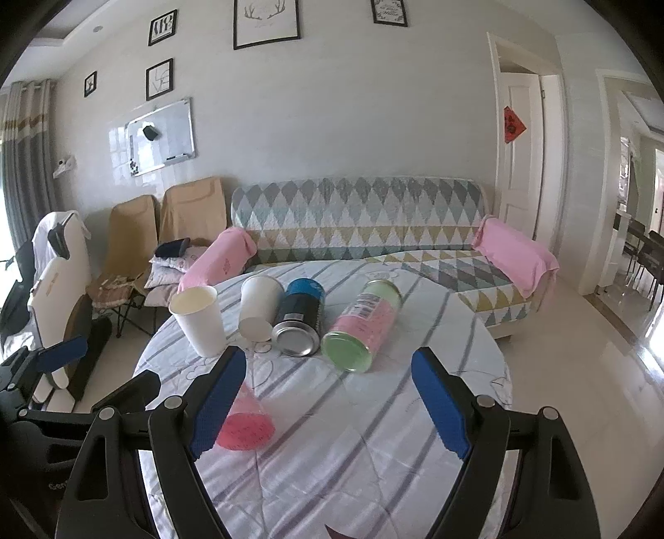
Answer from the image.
The pink cup @ <245, 421> is how far from the camera? Answer: 0.201 meters.
The white paper cup @ <200, 320> is how far from the camera? Answer: 0.298 meters.
The point at <300, 380> is how far from the camera? Answer: 0.301 meters.
The patterned sofa @ <366, 224> is how far from the camera? Answer: 1.412 meters.
The point at <320, 367> is how far from the camera? Answer: 0.318 meters.
The point at <446, 281> is how far from the camera? Answer: 1.148 meters.
